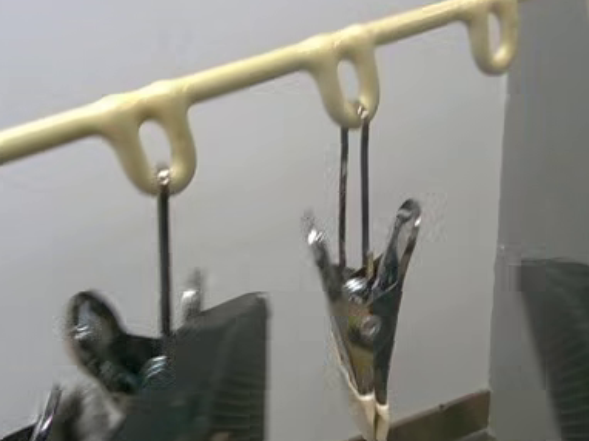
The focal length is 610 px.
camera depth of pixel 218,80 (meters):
0.16
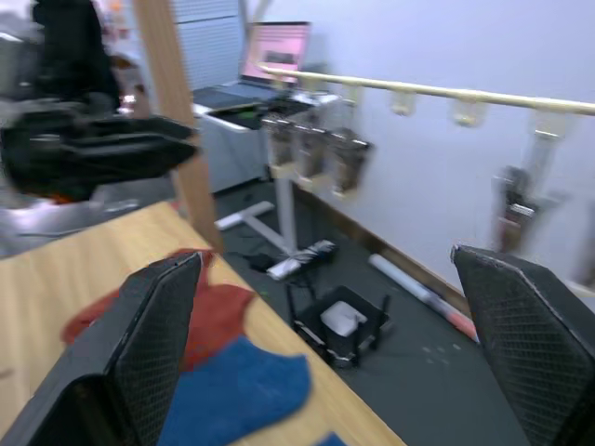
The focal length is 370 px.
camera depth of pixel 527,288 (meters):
0.07
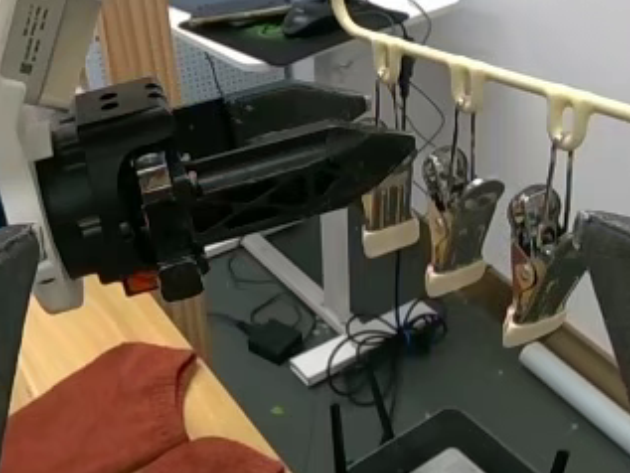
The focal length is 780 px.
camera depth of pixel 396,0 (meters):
1.21
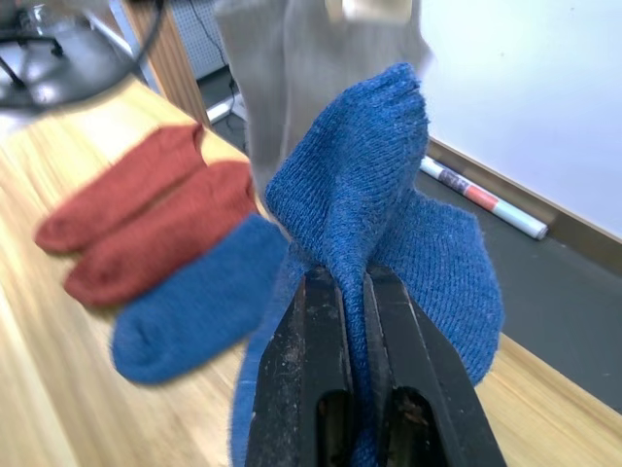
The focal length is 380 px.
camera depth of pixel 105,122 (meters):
0.45
